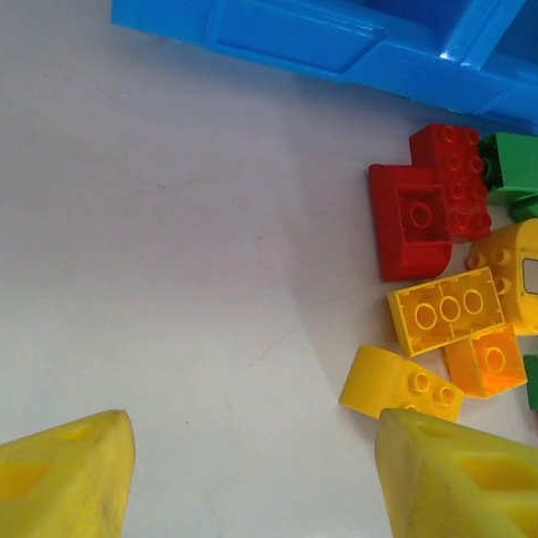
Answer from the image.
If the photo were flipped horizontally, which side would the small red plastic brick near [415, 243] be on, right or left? left
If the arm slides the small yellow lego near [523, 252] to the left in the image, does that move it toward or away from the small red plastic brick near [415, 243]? toward
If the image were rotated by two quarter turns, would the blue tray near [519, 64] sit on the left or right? left
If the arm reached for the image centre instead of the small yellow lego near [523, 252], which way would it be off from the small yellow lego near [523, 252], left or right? left
